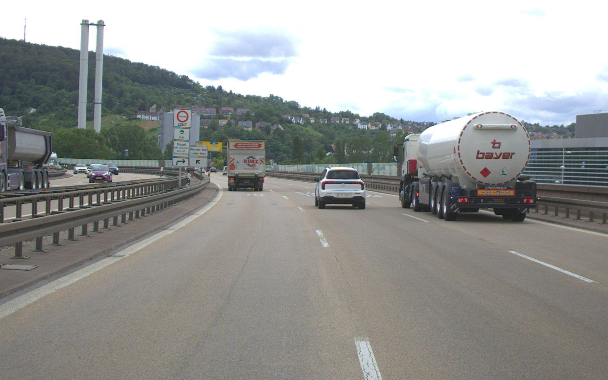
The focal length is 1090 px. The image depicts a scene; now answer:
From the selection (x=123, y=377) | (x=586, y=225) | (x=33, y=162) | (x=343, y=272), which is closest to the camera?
(x=123, y=377)

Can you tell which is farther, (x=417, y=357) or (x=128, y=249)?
(x=128, y=249)

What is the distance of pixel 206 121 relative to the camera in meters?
49.3

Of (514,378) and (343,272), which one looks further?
(343,272)

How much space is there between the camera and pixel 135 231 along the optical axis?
24316 mm

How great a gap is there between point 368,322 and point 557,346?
2.07 metres

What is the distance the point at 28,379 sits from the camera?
25.8 ft

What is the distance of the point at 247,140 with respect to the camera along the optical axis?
7356cm

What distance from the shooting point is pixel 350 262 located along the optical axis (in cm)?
1811

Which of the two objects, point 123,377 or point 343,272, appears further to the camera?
point 343,272

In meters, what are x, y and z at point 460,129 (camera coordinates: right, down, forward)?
(5.11, -1.82, 34.84)

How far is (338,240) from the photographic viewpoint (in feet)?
78.5

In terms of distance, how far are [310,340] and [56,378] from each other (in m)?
2.64

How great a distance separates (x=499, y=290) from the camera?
14340mm

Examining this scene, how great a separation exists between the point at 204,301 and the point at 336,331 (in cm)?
262

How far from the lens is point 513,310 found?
40.1ft

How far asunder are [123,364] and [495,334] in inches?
148

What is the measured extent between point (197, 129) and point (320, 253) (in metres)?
30.0

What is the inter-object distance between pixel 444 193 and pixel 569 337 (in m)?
26.2

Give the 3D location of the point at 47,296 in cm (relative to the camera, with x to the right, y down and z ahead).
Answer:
(-301, 130, 1282)

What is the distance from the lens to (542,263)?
18422 mm

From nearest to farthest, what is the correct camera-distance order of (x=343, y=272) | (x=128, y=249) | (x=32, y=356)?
(x=32, y=356)
(x=343, y=272)
(x=128, y=249)

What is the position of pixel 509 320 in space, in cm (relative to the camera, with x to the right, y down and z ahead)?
(216, 139, 1129)
